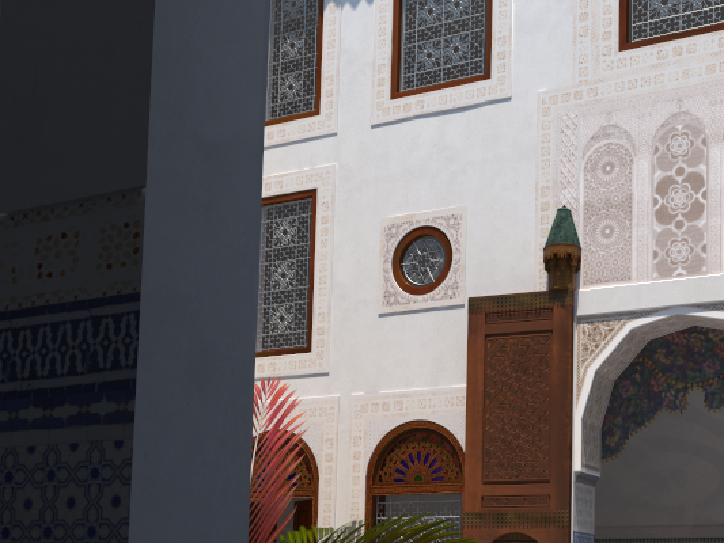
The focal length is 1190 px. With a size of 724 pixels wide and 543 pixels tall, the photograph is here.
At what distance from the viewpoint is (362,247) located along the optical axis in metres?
6.93

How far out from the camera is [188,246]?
3.49 ft

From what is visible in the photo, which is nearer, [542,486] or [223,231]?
[223,231]

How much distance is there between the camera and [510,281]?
6.33 meters

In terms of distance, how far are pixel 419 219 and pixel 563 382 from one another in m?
1.35

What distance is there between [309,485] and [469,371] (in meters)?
1.24

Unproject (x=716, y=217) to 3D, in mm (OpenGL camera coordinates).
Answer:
(1719, 269, -5779)

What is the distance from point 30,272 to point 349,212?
5739 millimetres

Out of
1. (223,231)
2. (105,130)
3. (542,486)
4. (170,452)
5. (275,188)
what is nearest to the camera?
(170,452)

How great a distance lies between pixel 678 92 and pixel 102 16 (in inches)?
202

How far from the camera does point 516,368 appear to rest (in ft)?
19.9

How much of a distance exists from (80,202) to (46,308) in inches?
4.5

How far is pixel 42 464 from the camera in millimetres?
1238

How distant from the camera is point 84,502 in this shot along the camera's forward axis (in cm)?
119

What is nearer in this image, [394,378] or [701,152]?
[701,152]

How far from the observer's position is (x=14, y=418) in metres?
1.28

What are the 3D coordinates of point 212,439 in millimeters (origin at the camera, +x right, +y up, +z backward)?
(-131, -146, -1052)

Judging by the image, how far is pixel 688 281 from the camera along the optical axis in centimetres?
576

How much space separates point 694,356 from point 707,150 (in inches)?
39.8

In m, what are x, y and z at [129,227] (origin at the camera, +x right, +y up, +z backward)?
(-0.23, 0.04, -1.25)

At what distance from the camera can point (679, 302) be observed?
575 centimetres

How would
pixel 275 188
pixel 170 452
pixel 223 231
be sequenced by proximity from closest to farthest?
1. pixel 170 452
2. pixel 223 231
3. pixel 275 188
